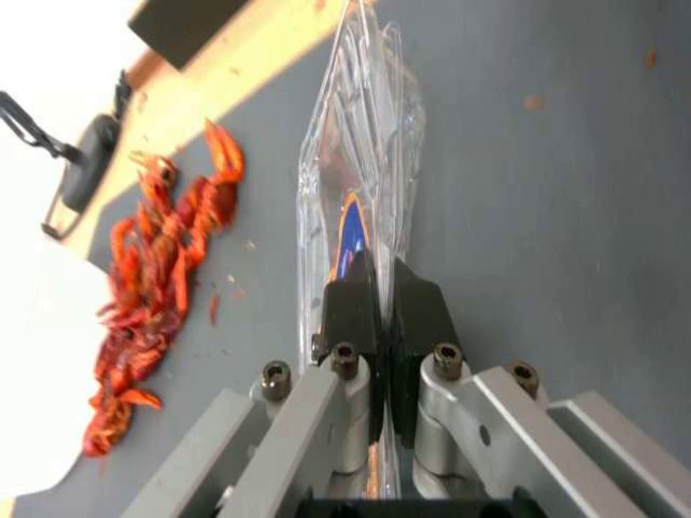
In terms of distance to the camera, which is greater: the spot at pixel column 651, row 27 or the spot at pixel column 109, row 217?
The spot at pixel column 109, row 217 is deeper.
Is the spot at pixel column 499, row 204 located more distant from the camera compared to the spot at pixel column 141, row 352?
No.
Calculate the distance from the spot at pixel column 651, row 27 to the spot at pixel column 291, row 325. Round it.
approx 0.23 m
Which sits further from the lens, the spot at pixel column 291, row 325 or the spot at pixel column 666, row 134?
Farther: the spot at pixel column 291, row 325
